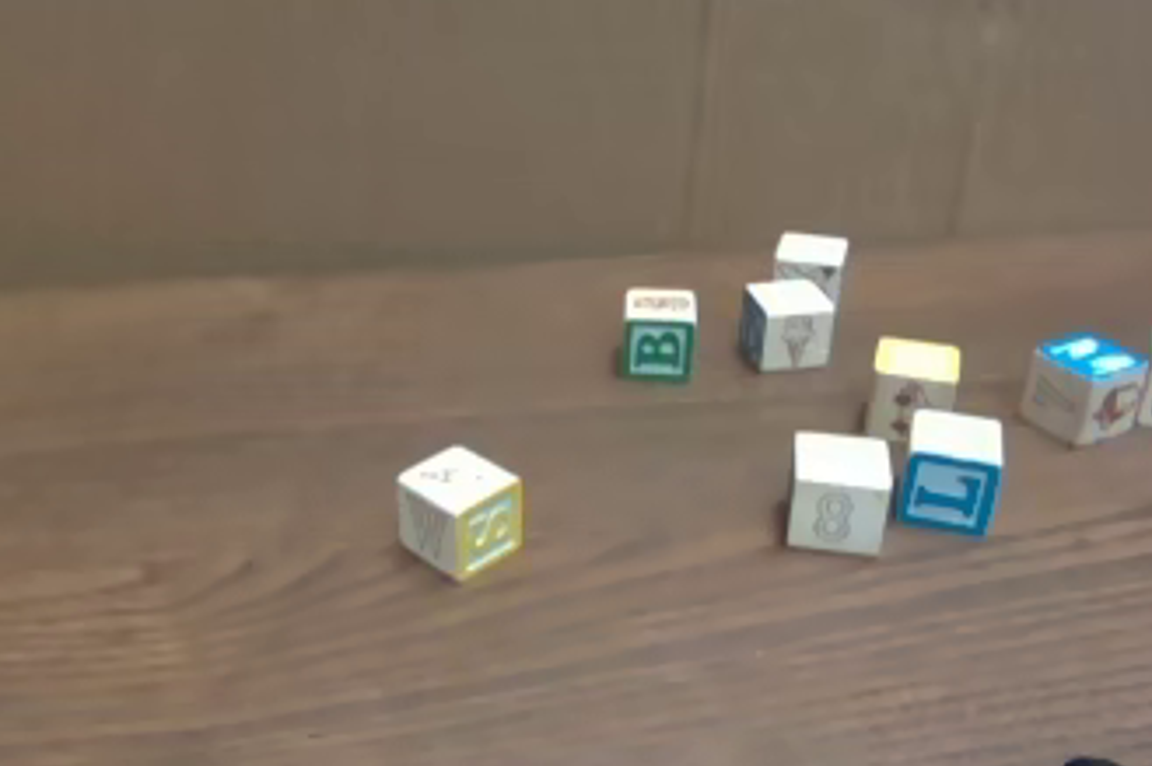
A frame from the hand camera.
Say someone nudges the pale cube seen at (845, 466) straight away from the middle of the picture. Would it slide left or right?
=> right
If the blue-and-white cube seen at (954, 470) and the teal-lettered cube seen at (656, 309) were packed into a tray keeping their left-to-right order from the photo, which end would the blue-and-white cube seen at (954, 470) go in, right or left?
=> right
Tapping the blue-and-white cube seen at (954, 470) on its right side as the camera sees it: will that move the blue-and-white cube seen at (954, 470) away from the teal-lettered cube seen at (656, 309)?
=> no
If a scanner read this picture from top to bottom, which of the pale cube seen at (845, 466) or the teal-lettered cube seen at (656, 309) would get scanned last?
=> the pale cube
